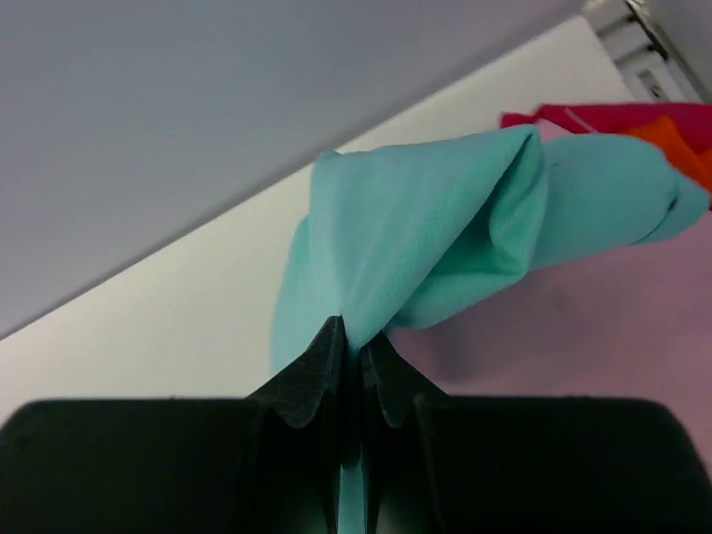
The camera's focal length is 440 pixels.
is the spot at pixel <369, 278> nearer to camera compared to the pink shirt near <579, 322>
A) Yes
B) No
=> A) Yes
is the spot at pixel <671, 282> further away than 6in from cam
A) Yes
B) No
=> A) Yes
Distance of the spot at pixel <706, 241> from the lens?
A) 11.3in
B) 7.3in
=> A) 11.3in
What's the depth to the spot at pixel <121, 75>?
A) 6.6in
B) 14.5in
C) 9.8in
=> C) 9.8in
